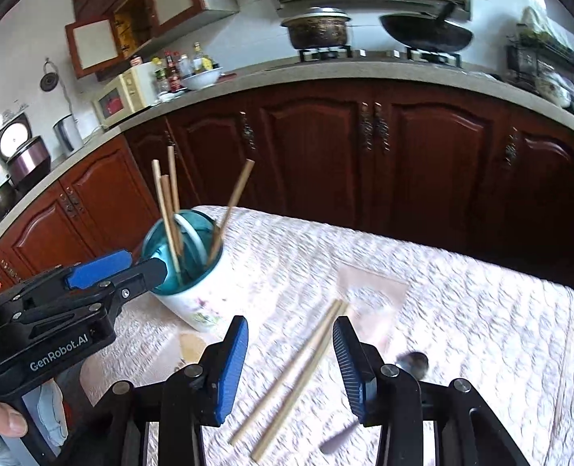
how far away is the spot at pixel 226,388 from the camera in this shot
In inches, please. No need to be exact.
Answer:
I'd say 3in.
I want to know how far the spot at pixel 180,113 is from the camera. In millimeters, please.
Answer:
Roughly 854mm.
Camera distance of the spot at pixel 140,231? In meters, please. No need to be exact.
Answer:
Roughly 1.27m.
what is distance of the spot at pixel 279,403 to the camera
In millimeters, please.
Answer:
239mm, roughly.
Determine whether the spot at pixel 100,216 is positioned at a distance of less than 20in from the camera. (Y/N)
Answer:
N
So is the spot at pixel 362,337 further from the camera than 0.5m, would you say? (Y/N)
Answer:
N
